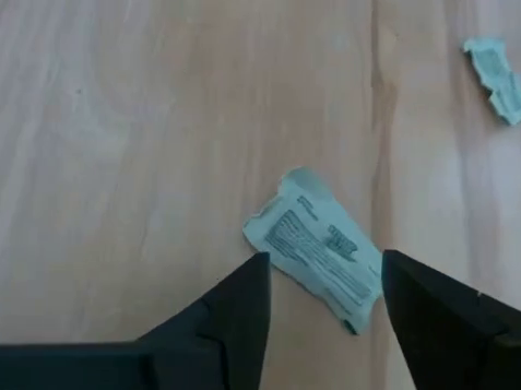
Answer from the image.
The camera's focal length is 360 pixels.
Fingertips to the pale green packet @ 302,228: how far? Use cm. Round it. roughly 2 cm
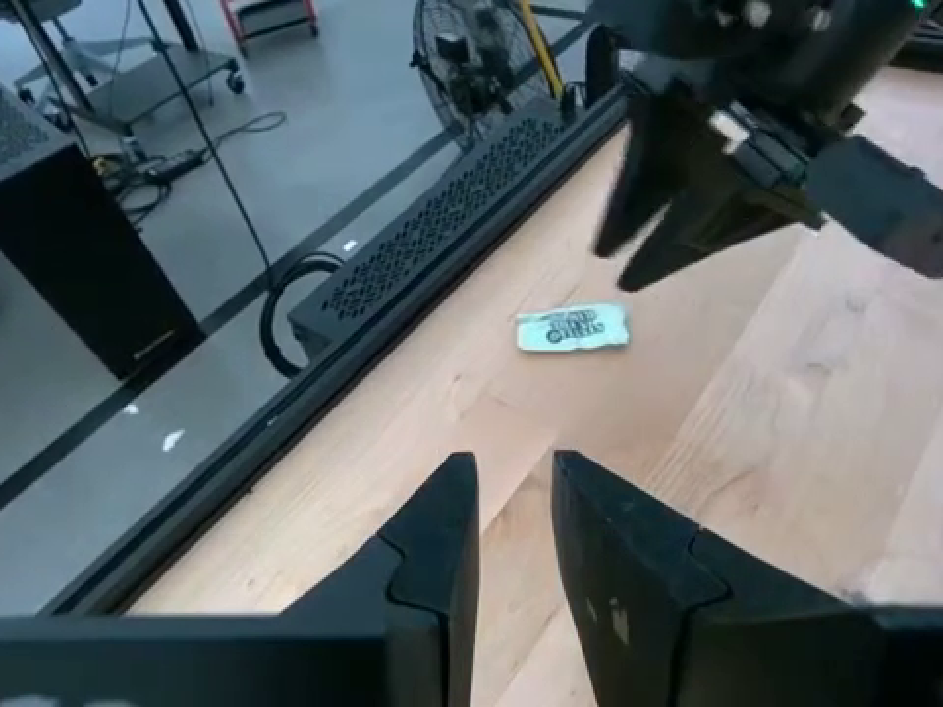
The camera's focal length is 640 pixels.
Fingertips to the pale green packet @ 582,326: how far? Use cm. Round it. roughly 26 cm
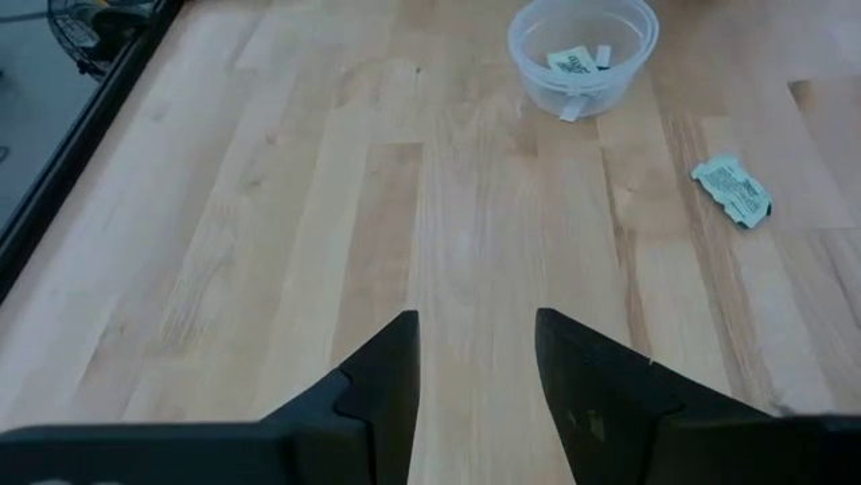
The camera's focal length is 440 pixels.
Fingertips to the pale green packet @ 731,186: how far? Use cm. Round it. roughly 27 cm
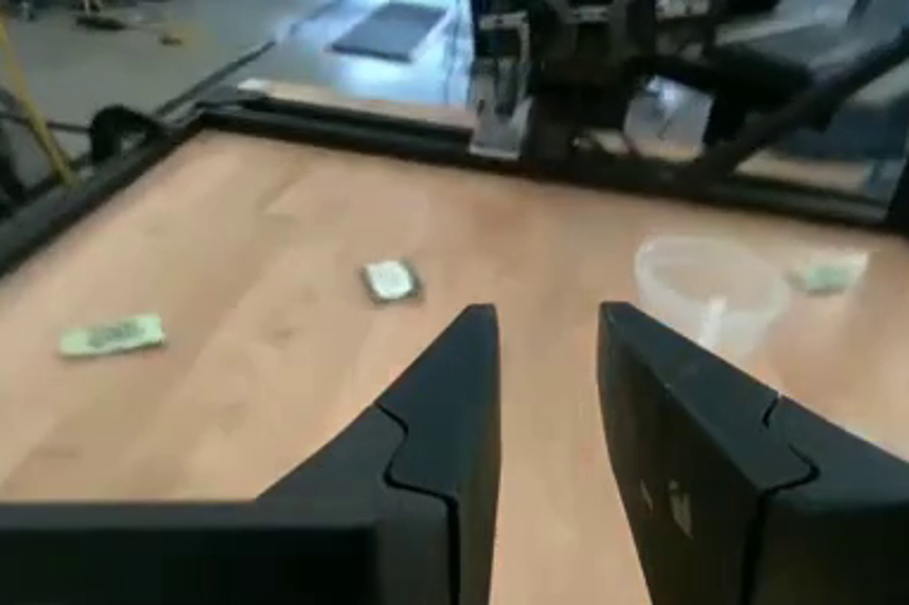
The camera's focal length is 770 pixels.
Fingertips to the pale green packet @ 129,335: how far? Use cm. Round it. roughly 44 cm
